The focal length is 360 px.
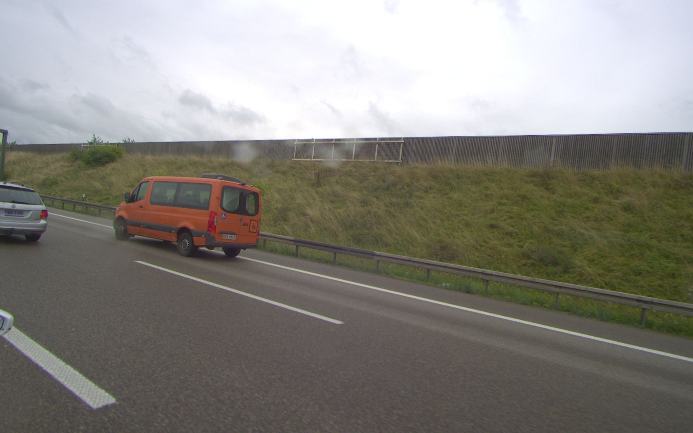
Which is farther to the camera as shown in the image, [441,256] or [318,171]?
[318,171]

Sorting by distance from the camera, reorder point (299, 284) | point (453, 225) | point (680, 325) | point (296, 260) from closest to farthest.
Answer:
point (299, 284) < point (680, 325) < point (296, 260) < point (453, 225)

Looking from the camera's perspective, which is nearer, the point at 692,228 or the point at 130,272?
the point at 130,272

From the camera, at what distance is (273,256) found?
14.3 m

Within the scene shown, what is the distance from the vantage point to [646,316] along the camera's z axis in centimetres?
972

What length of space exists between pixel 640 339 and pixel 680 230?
1041cm

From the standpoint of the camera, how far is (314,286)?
28.3ft

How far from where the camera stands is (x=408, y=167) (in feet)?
81.8

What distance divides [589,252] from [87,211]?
3098 cm

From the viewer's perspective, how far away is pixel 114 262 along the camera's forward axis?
27.2 ft

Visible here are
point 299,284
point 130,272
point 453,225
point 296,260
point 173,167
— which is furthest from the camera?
point 173,167

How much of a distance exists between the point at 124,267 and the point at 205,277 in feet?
5.73

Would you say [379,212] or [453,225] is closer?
[453,225]

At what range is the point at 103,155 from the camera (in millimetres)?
43931

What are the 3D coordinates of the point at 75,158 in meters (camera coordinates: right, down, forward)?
(-39.35, -9.44, 51.40)

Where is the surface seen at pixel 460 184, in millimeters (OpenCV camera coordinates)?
(6635, -2357, 21103)

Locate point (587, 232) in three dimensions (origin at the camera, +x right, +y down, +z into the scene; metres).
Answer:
(10.31, 0.28, 15.31)

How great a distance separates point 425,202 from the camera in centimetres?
2055

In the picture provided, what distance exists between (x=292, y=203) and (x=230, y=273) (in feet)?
49.3

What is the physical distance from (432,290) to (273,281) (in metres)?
4.86

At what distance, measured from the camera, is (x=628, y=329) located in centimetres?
860

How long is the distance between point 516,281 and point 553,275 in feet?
13.3

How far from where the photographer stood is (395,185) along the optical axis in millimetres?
23508
